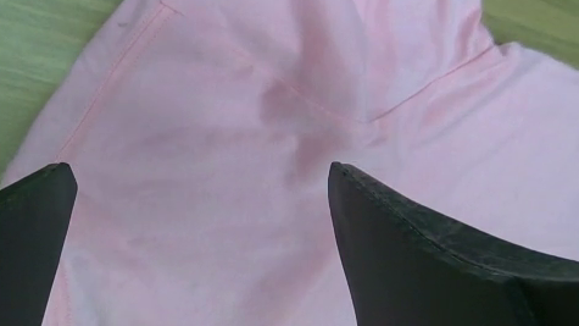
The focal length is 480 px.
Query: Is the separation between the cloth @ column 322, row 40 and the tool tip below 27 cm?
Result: yes
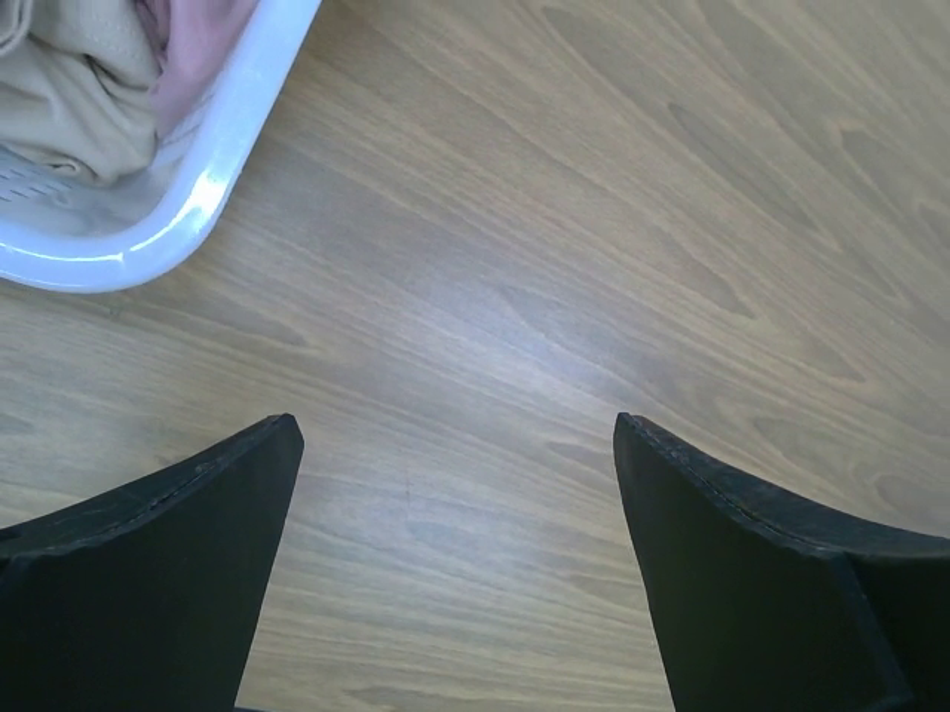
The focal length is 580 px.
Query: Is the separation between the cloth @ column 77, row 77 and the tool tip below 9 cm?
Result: no
